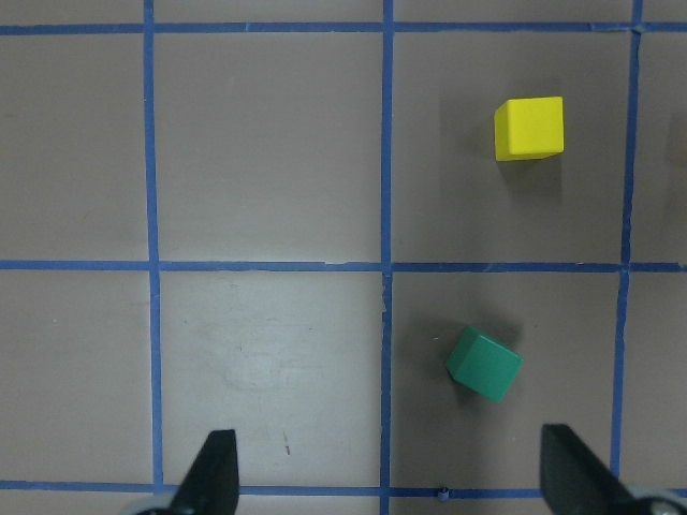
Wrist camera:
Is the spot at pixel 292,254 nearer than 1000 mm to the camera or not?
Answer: yes
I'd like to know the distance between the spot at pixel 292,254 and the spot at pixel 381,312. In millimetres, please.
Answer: 109
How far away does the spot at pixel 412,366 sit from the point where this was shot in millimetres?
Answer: 516
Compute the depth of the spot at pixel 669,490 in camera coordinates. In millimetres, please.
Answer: 521
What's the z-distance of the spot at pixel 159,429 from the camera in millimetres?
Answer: 526
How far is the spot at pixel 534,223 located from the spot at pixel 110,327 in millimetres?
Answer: 450
